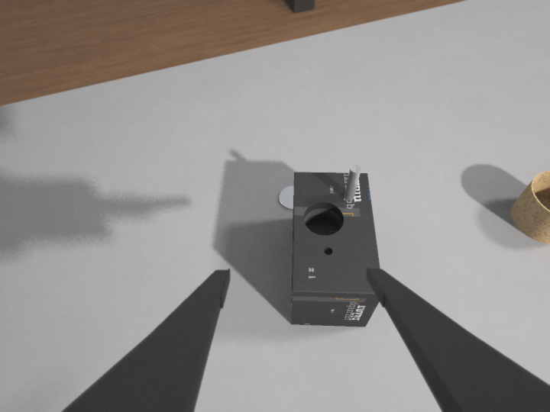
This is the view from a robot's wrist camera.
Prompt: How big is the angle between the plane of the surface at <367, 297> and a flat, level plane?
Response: 89°

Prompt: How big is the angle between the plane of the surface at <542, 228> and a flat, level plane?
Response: 88°

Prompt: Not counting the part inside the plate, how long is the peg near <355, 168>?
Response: 3cm

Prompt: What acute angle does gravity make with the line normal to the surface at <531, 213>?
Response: 88°

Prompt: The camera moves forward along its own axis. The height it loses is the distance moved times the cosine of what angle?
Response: 35°

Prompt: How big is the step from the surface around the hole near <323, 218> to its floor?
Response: 2cm

